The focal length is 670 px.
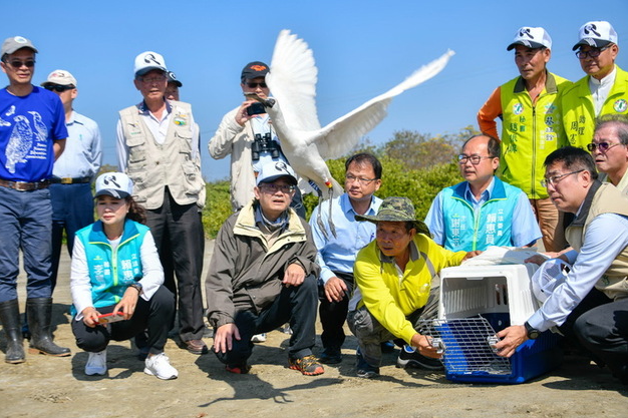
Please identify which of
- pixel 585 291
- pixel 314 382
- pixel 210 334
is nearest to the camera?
pixel 585 291

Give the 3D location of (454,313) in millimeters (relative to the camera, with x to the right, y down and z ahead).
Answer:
(840, 622, 4030)

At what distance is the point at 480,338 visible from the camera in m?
3.95

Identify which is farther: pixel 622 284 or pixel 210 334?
pixel 210 334

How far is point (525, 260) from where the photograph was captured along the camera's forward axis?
398cm

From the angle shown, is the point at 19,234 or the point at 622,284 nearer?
the point at 622,284

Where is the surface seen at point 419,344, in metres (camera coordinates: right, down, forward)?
(0.56, 0.72, 3.58)

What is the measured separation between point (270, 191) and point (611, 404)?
232cm

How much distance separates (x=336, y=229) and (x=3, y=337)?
109 inches

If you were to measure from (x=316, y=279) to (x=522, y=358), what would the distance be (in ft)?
4.70

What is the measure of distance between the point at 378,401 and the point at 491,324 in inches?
38.9

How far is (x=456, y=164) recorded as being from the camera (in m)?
10.9

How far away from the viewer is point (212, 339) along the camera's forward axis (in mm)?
5428

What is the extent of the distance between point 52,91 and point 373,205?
8.87 feet

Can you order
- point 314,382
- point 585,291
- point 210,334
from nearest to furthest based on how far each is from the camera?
point 585,291 → point 314,382 → point 210,334

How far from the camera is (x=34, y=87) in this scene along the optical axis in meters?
4.86

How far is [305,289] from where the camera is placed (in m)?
4.39

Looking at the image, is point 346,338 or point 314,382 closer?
point 314,382

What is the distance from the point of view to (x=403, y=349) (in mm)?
4462

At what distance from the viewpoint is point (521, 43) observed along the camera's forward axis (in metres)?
4.92

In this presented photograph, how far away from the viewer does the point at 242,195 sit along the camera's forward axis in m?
5.50

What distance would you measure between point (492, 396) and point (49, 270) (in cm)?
316

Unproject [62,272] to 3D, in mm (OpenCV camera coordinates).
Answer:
(-3419, 860, 9154)
